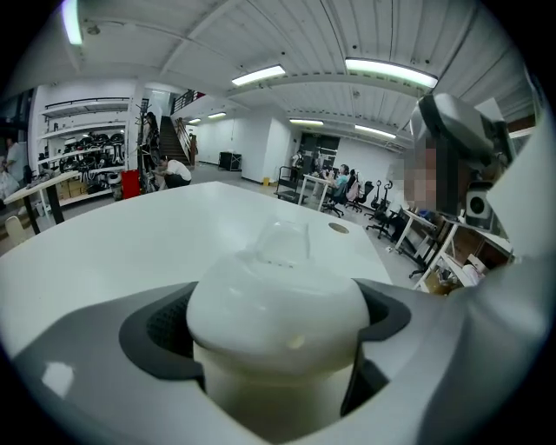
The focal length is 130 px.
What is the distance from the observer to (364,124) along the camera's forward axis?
10.350 feet

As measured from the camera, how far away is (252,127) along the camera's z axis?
13.870ft

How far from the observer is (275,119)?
399.2 centimetres

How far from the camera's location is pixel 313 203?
367.3cm

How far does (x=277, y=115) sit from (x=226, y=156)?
8.045ft

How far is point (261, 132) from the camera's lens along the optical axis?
13.635 feet

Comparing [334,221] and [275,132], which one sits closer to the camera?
[334,221]

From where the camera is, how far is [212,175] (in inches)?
158.37

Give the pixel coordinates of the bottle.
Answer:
[278, 300]

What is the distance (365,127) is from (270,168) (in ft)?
11.60

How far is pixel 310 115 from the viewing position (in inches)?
150.55

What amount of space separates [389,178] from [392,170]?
36.7 centimetres

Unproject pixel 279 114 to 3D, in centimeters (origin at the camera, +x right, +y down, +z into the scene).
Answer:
(9.3, -386.3, 398.5)

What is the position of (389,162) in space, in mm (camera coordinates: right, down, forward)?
(4877, -2534, 4344)

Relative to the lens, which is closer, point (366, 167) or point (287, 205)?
point (287, 205)

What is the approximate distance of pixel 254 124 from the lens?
4.17 metres

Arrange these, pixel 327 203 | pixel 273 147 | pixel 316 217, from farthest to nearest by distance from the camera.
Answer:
1. pixel 273 147
2. pixel 327 203
3. pixel 316 217

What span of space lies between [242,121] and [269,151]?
172.7 cm
